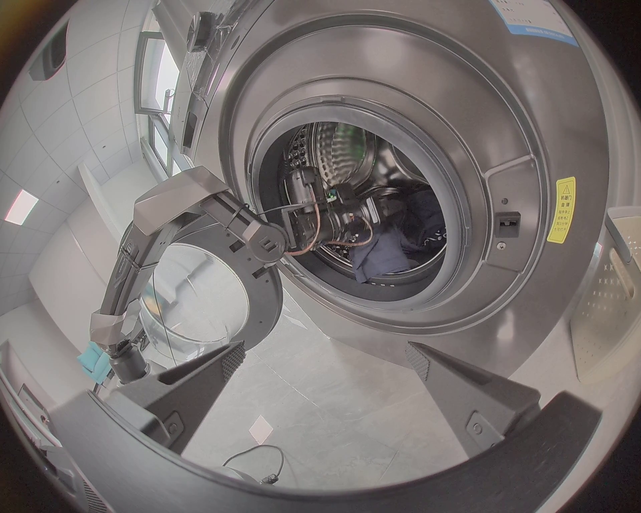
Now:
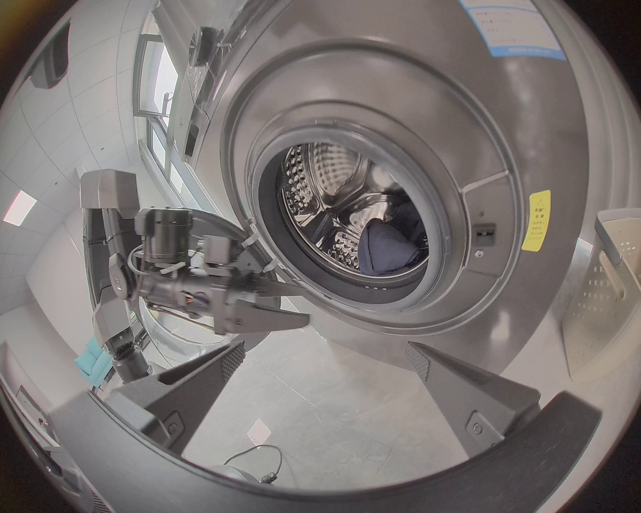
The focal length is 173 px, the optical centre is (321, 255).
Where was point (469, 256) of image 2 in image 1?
[490, 248]
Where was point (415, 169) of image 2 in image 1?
[434, 149]
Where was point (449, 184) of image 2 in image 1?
[470, 167]
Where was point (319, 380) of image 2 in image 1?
[322, 379]
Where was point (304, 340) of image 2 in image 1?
[307, 338]
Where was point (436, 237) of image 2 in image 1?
[456, 227]
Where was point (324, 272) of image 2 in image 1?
[328, 267]
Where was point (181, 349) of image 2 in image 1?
[179, 347]
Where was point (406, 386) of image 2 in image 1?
[411, 386]
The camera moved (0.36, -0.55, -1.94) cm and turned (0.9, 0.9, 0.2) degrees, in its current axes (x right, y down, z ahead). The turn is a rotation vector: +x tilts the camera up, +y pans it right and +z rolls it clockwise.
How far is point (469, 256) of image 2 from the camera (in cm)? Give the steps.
Match in image 1: (490, 248)
Lens distortion: too large to triangulate
Estimated depth ≈ 14.0 cm
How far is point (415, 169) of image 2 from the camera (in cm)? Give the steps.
Match in image 1: (434, 149)
Lens distortion: too large to triangulate
Estimated depth ≈ 12.3 cm
